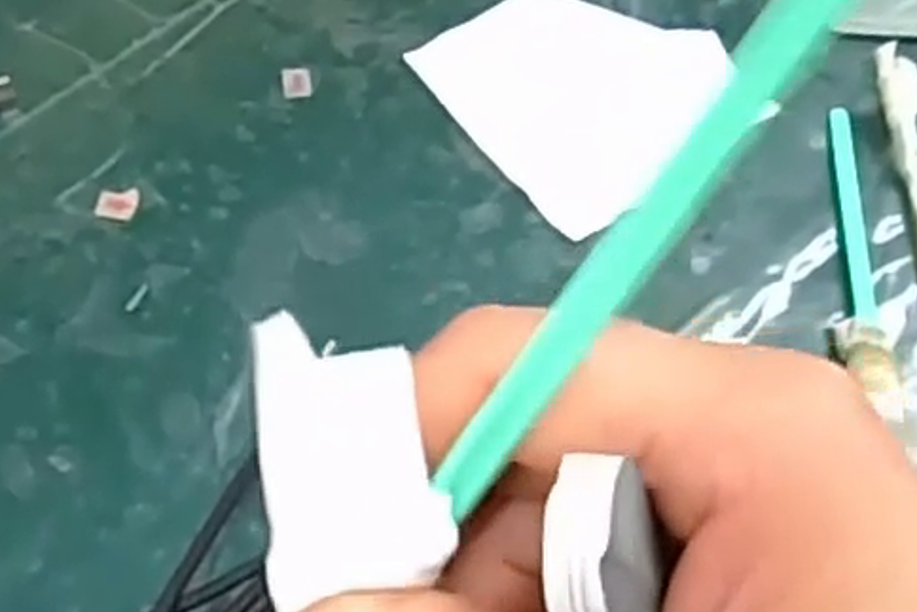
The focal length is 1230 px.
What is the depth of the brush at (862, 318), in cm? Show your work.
Edges: (830, 109), (891, 423)
Real size parallel to the image plane ≈ 9.9 cm
Size in pixels = √((891 − 830)² + (423 − 109)²) = 320 px
Distance from the camera = focal length × real size / size in pixels = 1230 × 9.9 / 320 = 38.1 cm
